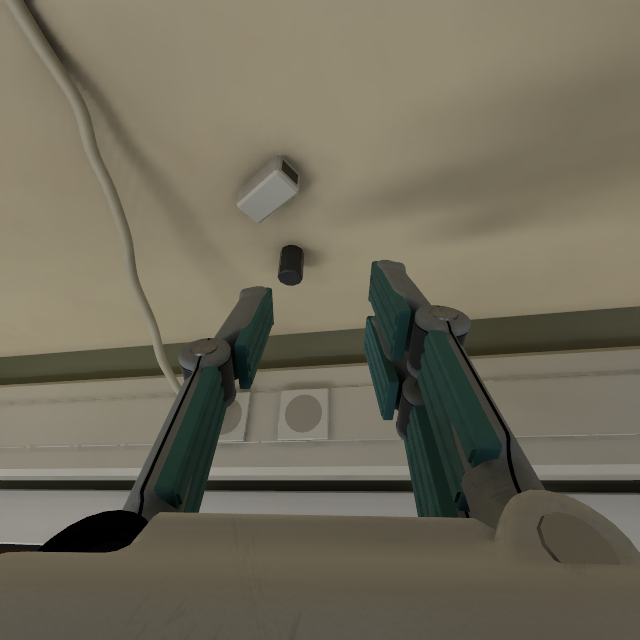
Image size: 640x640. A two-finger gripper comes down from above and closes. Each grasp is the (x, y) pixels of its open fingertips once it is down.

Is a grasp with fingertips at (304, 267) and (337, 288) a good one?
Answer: No

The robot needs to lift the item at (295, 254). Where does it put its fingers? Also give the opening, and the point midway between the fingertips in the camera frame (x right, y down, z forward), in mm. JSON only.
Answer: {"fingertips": [[266, 254], [318, 260]], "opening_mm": 39, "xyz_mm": [-20, -46, 239]}

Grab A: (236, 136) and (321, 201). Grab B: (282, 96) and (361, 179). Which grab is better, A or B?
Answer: A

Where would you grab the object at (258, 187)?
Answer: [[241, 159], [293, 207]]

